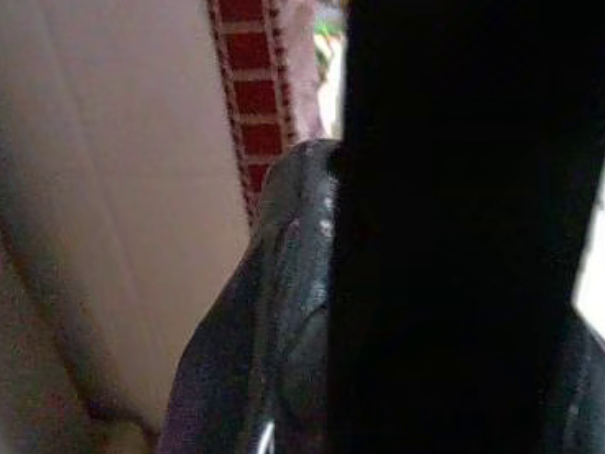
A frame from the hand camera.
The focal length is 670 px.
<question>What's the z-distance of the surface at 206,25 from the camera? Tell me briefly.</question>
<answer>Close to 0.668 m.</answer>
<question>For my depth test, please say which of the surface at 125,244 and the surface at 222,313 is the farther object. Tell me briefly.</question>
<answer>Farther: the surface at 125,244</answer>
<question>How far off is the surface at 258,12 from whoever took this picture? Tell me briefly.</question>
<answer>About 0.646 m.</answer>
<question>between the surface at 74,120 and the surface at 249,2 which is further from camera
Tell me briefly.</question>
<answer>That's the surface at 74,120.</answer>
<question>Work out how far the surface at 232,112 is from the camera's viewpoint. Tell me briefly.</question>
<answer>Roughly 0.721 m.</answer>
